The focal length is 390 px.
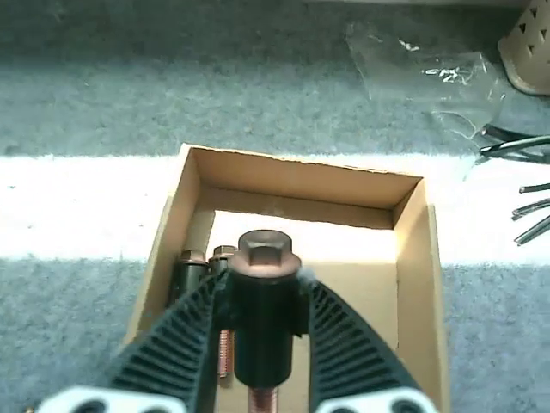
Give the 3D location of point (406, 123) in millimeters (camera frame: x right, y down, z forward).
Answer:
(100, -69, 321)

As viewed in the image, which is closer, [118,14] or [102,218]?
[102,218]

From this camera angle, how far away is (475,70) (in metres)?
0.347

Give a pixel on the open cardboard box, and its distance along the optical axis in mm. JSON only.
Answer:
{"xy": [296, 176], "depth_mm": 250}

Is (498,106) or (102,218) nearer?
(102,218)

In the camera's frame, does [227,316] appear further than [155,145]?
No

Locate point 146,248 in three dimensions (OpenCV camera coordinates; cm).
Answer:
(-8.9, 2.6, 24.9)

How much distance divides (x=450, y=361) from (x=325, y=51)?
268mm

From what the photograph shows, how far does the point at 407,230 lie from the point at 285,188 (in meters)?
0.085

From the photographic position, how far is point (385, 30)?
0.370m

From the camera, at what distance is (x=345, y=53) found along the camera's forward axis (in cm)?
35.1

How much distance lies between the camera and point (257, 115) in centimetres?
30.8

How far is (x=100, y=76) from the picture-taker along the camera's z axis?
0.309 m

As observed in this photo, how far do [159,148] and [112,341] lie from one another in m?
0.134

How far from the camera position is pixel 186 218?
24.1cm

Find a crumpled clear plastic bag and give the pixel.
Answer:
(430,64)

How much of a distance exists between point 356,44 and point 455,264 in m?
0.215

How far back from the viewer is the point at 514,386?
0.784ft

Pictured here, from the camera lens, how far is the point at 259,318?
0.369 feet
